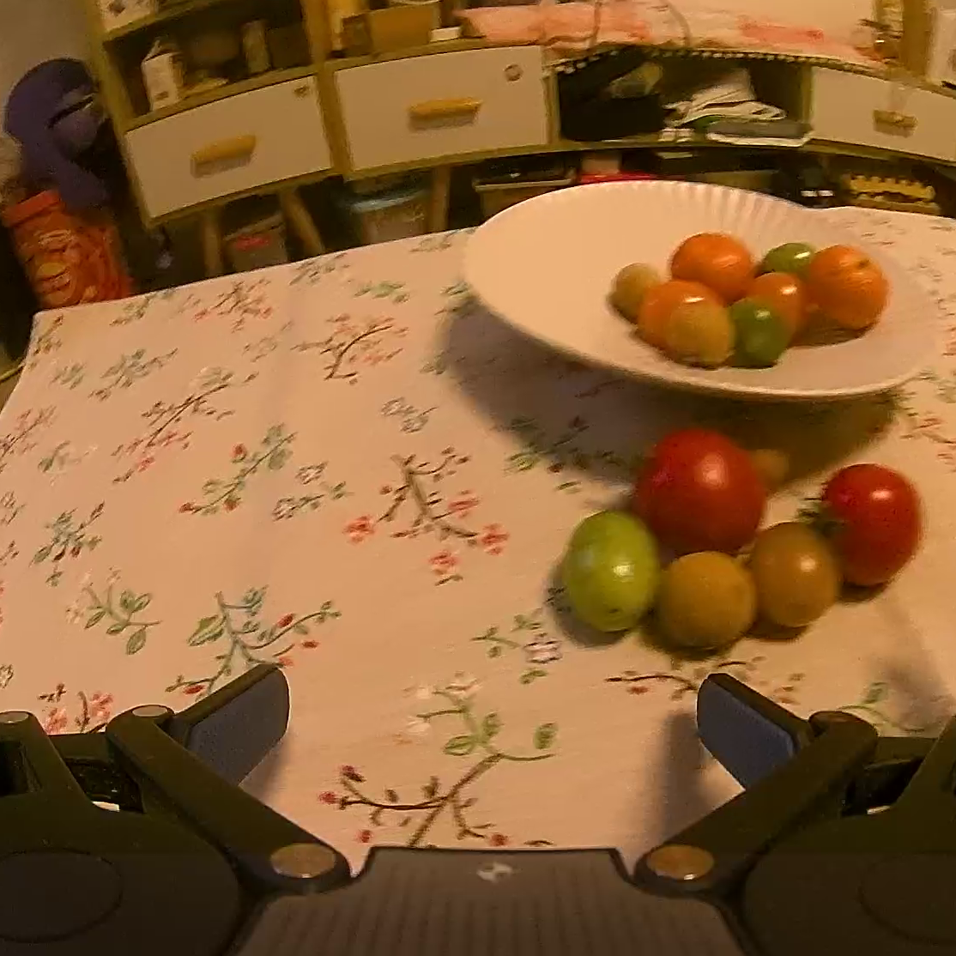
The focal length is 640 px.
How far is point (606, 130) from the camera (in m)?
0.97
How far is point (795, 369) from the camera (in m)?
0.22
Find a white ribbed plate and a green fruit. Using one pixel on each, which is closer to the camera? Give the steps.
White ribbed plate: at (547, 276), depth ~ 27.1 cm
Green fruit: at (609, 570), depth ~ 16.7 cm
Depths: 16.7 < 27.1
Answer: green fruit
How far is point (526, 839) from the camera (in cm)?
13.9
